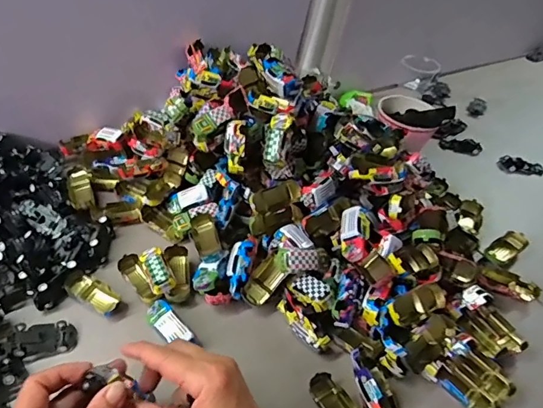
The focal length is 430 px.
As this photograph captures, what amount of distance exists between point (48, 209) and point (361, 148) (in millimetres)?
376

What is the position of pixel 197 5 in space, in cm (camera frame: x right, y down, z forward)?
(-11.4, -30.0, 63.6)

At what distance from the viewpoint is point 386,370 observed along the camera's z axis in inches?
17.23

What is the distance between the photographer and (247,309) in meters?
0.46

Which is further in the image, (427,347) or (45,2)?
(45,2)

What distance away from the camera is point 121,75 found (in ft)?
2.13

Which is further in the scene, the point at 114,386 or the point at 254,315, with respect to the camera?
the point at 254,315

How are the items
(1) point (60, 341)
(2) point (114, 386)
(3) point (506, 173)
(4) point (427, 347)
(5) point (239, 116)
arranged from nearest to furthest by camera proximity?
(2) point (114, 386) < (1) point (60, 341) < (4) point (427, 347) < (5) point (239, 116) < (3) point (506, 173)

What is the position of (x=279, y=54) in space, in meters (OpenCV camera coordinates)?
(0.007, -0.193, 0.559)

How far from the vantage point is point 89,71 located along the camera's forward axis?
64.4cm

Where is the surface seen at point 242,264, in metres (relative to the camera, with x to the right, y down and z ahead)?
(-0.034, 0.065, 0.463)

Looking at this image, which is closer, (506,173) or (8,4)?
(8,4)

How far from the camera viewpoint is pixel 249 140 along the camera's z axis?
53.7 cm

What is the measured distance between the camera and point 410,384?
439mm

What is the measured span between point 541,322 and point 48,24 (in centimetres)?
75.7

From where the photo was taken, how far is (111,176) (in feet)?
1.89

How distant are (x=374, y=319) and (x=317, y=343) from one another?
2.33 inches

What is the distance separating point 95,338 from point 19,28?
1.622 ft

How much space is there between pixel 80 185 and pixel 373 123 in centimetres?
38.2

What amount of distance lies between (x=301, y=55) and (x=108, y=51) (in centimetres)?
30.6

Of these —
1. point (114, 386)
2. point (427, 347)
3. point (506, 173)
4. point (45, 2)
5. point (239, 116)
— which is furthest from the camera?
point (506, 173)

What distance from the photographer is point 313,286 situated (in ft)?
1.49

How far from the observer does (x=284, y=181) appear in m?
0.54
